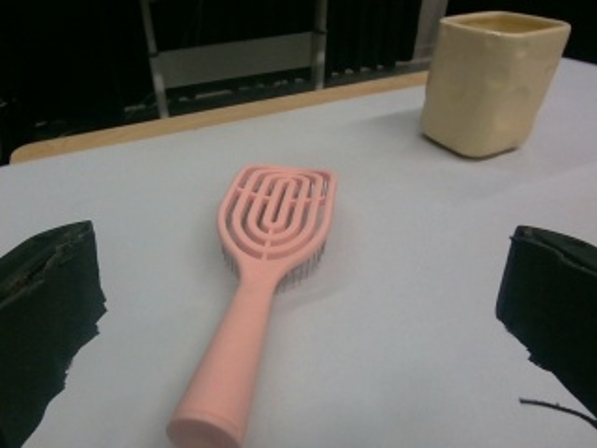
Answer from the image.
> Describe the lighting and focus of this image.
The tabletop is evenly lit against a dark background, and the image is slightly soft and grainy.
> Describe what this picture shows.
A pink vented hairbrush lies on a pale tabletop between two dark gripper fingers, with a pale yellow cup-like container behind it to the right.
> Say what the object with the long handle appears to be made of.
Pink plastic
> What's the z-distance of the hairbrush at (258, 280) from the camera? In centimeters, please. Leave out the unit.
22.5
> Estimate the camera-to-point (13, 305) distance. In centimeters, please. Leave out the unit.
5.9
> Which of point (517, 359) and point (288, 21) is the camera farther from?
point (288, 21)
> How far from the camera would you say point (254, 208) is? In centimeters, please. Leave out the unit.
26.3
